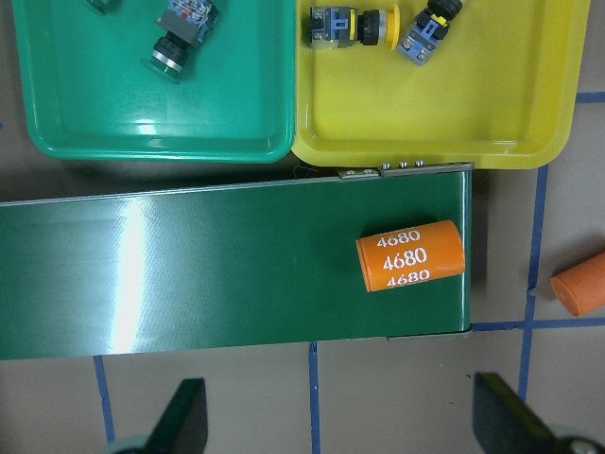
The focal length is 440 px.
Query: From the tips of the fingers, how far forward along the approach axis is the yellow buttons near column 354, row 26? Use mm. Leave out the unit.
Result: 234
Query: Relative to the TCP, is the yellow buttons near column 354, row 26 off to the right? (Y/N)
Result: Y
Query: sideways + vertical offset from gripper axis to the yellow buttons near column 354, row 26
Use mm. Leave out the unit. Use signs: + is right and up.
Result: (29, 203)
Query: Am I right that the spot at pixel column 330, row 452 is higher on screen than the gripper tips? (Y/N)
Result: N
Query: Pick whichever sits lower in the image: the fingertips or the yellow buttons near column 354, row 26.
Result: the fingertips
